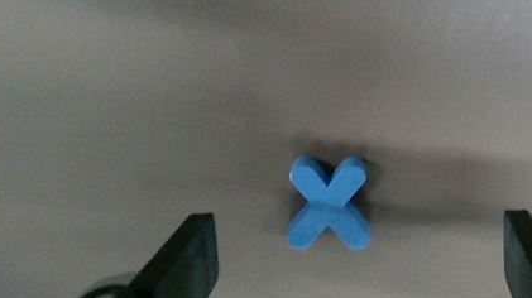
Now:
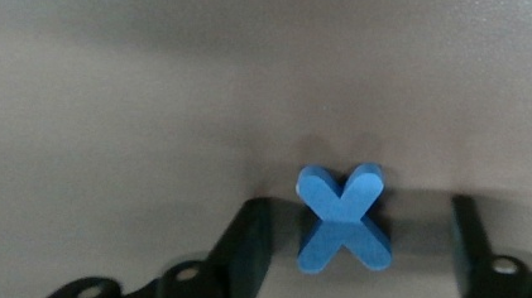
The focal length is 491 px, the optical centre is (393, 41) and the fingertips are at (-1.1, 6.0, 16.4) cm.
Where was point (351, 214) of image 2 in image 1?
[337, 200]
